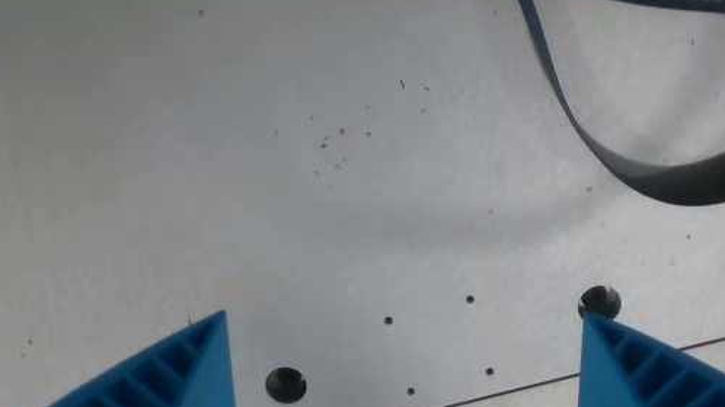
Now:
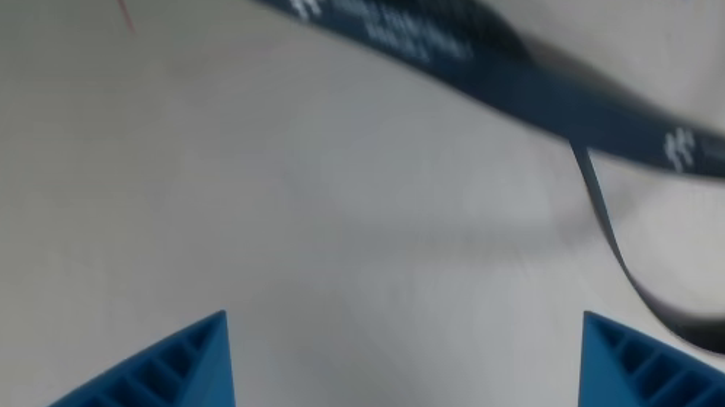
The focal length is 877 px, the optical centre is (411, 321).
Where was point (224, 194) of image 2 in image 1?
[131, 30]
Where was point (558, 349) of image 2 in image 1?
[501, 206]
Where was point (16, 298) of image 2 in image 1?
out of view
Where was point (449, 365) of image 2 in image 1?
[385, 226]
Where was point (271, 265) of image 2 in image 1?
[187, 113]
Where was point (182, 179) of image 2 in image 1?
[83, 13]
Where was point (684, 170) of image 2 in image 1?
out of view
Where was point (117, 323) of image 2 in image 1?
[23, 181]
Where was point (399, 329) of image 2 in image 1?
[330, 185]
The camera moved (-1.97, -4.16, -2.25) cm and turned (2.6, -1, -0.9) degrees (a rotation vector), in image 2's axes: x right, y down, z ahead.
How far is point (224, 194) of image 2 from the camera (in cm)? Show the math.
In image 1: (131, 30)
Lens distortion: small
Without the rotation = (131, 30) rotated by (-2.6, 1, 0.9) degrees = (156, 71)
Shift in y = 71 - 194 = -123 px
Pixels from centre = 71 - 321 = -250 px
Depth = (focal length · move down - pixels from centre · move ahead) / shift = (877 · (-4.16) - (-250) · (-2.25)) / (-123) = (-3648.32 - 562.5) / (-123) = -4210.82 / (-123) = 34.2 cm
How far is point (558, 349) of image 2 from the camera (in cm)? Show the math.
In image 1: (501, 206)
Lens distortion: small
Without the rotation = (501, 206) rotated by (-2.6, 1, 0.9) degrees = (518, 248)
Shift in y = 248 - 349 = -101 px
Pixels from centre = 248 - 321 = -73 px
Depth = (focal length · move down - pixels from centre · move ahead) / shift = (877 · (-4.16) - (-73) · (-2.25)) / (-101) = (-3648.32 - 164.25) / (-101) = -3812.57 / (-101) = 37.7 cm
